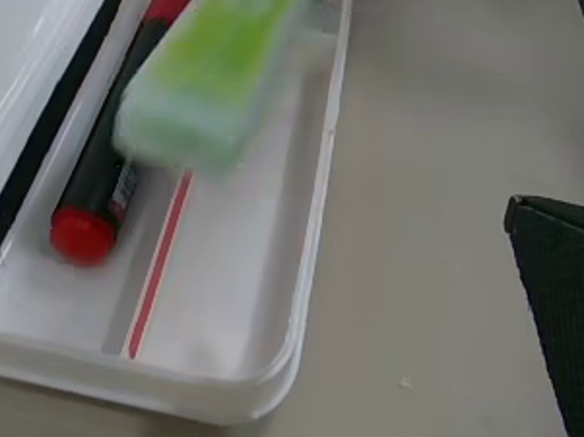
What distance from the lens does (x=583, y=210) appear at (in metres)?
0.10

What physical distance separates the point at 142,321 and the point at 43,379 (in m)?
0.03

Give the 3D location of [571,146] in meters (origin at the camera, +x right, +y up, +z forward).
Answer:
(0.089, 0.023, 0.255)

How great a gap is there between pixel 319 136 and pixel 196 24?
0.08 meters

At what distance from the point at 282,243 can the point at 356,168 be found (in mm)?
37

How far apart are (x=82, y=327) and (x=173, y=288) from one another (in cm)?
2.7

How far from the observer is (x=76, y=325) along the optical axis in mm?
197

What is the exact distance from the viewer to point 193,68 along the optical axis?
16.9cm

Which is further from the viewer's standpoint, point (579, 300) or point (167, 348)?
point (167, 348)

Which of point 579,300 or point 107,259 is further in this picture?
point 107,259

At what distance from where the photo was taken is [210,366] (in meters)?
0.20

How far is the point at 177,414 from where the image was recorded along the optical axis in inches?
6.98

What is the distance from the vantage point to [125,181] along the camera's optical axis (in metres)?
0.21

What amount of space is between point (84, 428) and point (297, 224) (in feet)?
0.28

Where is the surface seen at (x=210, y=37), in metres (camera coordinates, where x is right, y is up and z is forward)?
(-0.019, 0.043, 0.178)

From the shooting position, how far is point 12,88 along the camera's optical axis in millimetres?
229

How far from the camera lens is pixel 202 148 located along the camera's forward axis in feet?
0.53

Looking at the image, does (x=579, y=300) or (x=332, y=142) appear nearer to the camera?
(x=579, y=300)

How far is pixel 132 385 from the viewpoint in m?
0.17

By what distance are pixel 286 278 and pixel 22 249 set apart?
0.07m

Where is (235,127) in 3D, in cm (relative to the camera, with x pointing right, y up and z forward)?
(-1.2, 1.9, 16.2)
